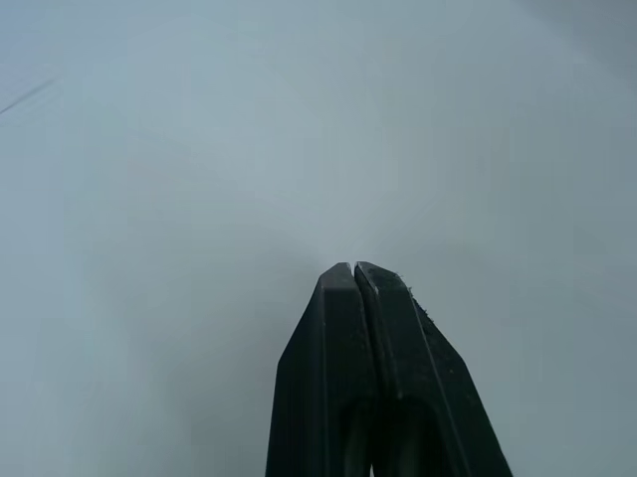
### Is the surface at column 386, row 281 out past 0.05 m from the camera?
Yes

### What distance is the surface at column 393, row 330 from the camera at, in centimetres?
Around 6.4 cm

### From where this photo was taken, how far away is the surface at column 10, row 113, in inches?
Around 6.8 in

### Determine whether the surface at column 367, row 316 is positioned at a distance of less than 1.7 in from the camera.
No

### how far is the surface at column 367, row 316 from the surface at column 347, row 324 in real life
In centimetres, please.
Around 0.6 cm

